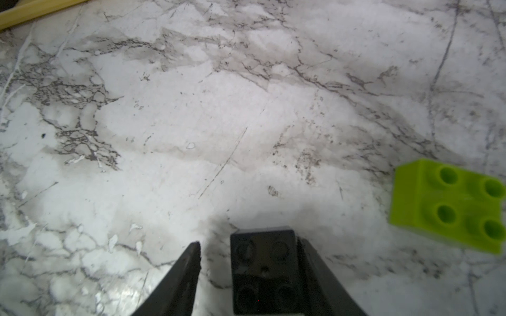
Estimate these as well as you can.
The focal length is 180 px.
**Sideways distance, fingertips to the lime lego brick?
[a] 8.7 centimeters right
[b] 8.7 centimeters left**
[a]

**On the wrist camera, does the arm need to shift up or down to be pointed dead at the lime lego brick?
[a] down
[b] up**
[b]

